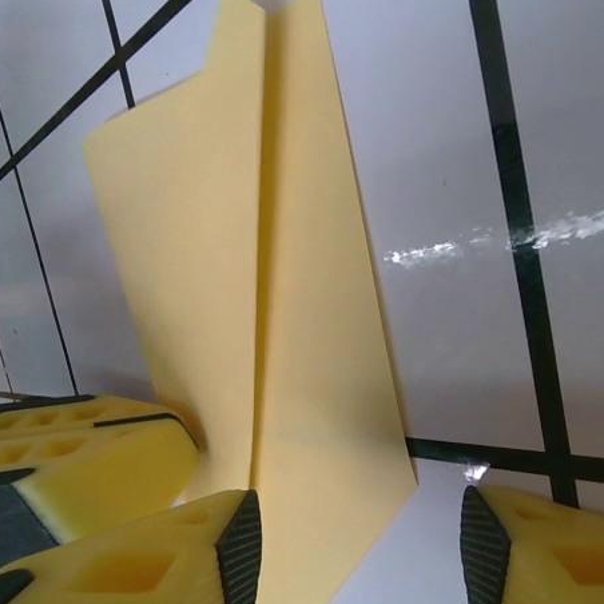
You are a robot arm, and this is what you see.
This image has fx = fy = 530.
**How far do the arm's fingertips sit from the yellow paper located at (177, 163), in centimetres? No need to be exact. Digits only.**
9

